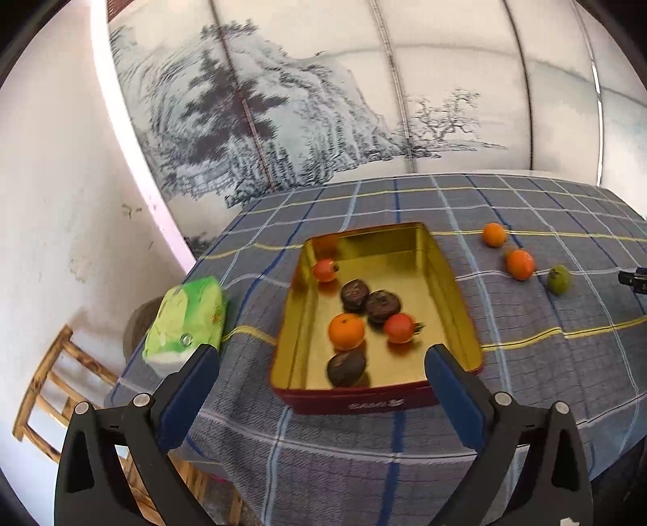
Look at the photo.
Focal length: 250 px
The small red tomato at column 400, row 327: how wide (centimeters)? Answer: 3 centimetres
